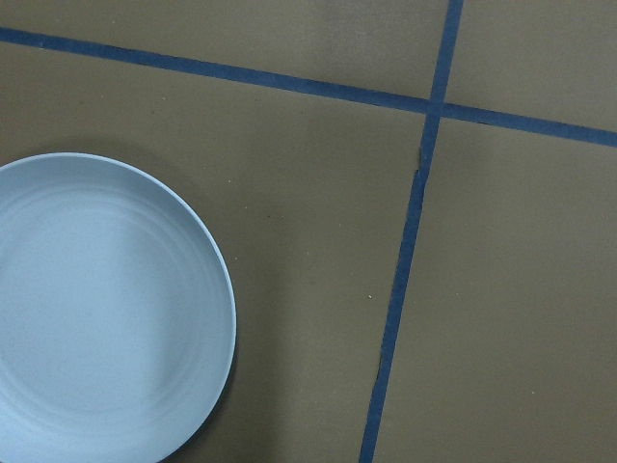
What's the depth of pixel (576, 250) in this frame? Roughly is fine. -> Approx. 0.32 m.
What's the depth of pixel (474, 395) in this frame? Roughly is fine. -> Approx. 0.33 m.
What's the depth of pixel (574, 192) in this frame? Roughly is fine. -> Approx. 0.32 m.
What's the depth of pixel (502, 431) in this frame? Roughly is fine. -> Approx. 0.33 m.
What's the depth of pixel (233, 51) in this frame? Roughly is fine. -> Approx. 0.32 m.
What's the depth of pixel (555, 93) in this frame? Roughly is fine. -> Approx. 0.32 m.
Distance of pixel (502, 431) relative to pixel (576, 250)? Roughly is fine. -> Approx. 0.14 m.
